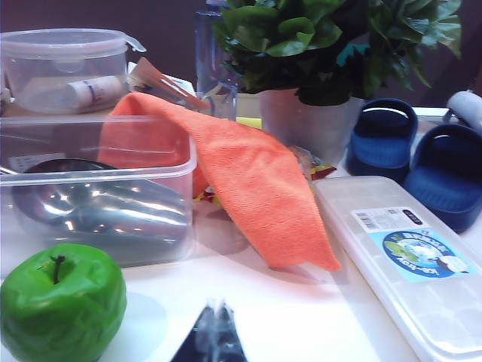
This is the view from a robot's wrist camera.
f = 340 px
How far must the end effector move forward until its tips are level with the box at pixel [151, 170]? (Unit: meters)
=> Approximately 0.180 meters.
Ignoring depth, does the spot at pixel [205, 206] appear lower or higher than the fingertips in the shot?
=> Higher.
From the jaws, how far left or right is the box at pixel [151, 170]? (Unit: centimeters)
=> 7.2 centimeters to the left.
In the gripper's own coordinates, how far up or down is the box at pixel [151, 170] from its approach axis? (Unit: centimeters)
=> 5.8 centimeters down.
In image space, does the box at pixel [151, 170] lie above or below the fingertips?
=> Above.
